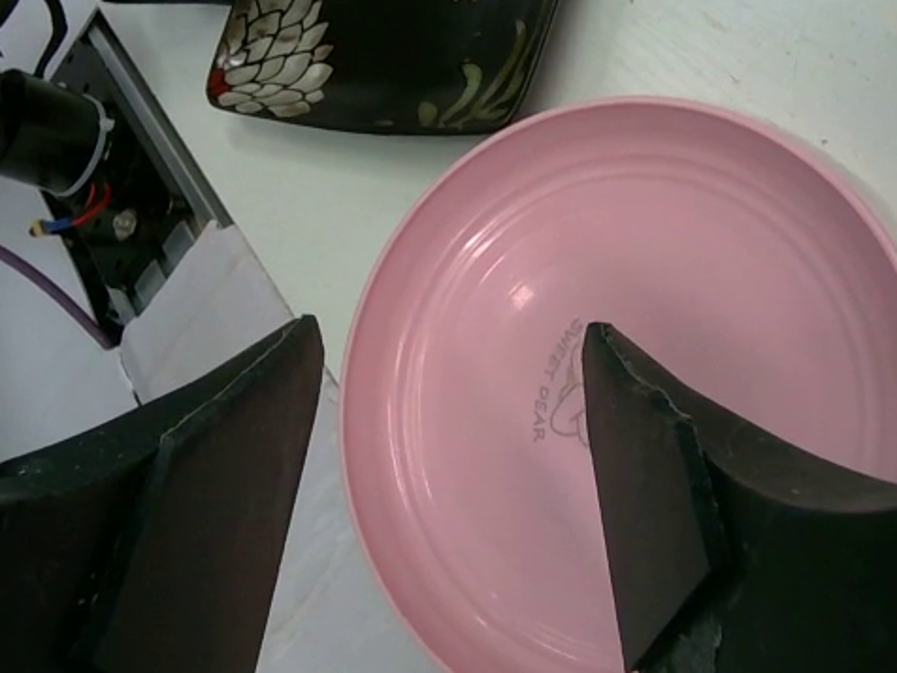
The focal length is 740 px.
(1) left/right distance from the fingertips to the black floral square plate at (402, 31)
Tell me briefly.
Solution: 3.0 cm to the left, roughly.
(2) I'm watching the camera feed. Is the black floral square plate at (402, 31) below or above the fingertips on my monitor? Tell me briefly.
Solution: The black floral square plate at (402, 31) appears above the fingertips in the camera image.
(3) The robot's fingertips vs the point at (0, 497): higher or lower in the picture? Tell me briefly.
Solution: The robot's fingertips are higher in the picture.
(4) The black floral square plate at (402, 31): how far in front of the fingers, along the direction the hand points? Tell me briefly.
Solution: Approximately 20.6 cm.
